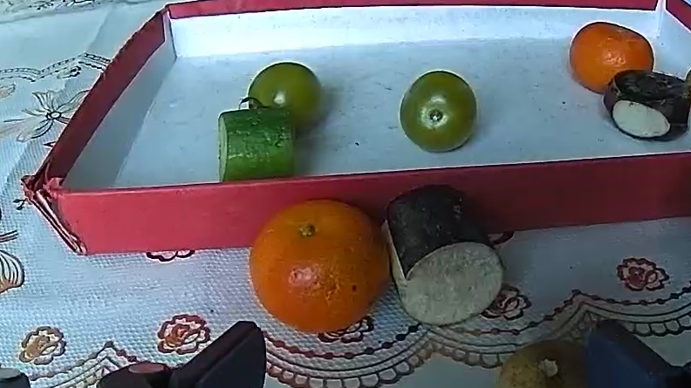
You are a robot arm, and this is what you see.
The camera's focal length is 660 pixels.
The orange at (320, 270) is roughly 1.7 inches across.
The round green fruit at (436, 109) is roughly 1.2 inches across.
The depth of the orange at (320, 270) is 7.4 inches.
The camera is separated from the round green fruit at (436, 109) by 10.6 inches.
